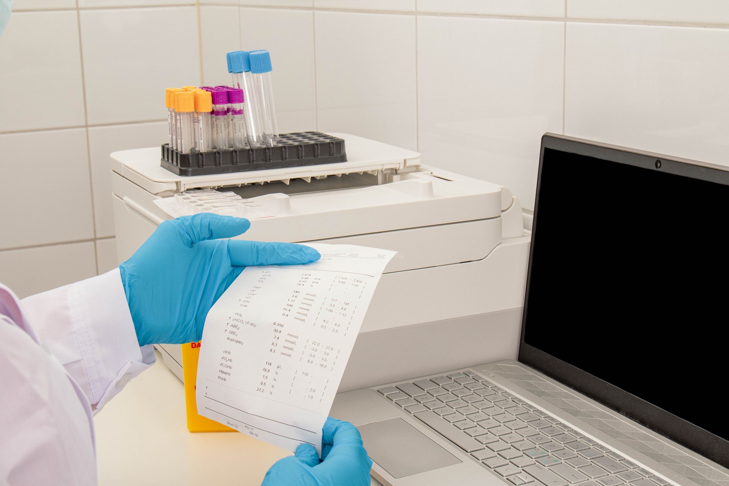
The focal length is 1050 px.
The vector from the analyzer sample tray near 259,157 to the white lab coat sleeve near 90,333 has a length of 0.288 m.
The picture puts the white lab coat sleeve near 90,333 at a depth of 0.873 m.
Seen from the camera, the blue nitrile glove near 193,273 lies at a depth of 0.939 m.
